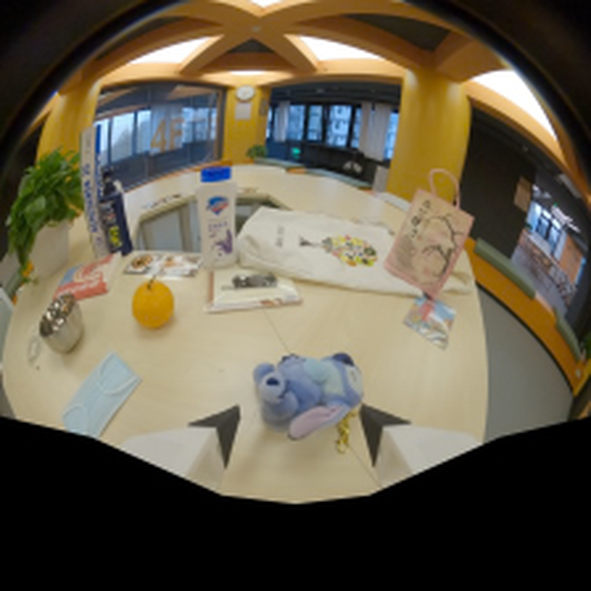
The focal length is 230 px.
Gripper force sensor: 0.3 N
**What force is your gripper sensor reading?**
0.3 N

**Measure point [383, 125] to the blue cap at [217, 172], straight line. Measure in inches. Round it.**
178

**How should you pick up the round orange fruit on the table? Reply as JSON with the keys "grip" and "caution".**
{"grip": "close the jaws around the middle from opposite sides", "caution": "use gentle force so it is not bruised and does not roll away"}

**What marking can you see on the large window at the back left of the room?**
The window is marked with a large orange "4F".

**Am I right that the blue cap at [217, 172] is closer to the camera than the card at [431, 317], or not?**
yes

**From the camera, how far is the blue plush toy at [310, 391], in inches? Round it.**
8

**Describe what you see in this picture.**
A gripper reaches over a pale table holding a blue plush toy, an orange, a face mask, a metal cup, bottles, bags and a leafy plant, in a room with yellow pillars and windows.

